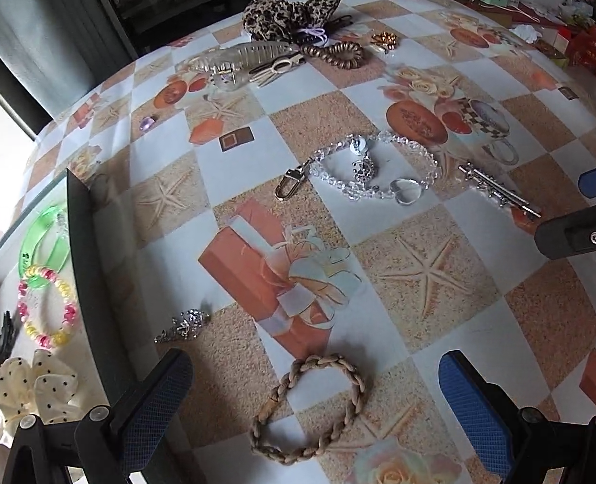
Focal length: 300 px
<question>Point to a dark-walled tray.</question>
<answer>(93, 274)</answer>
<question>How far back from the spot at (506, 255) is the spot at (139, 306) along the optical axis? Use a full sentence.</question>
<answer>With the spot at (506, 255) set to zero depth, the spot at (139, 306) sits at 2.3 cm.</answer>
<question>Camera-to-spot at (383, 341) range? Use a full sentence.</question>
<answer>The range from the camera to the spot at (383, 341) is 13.2 cm.</answer>
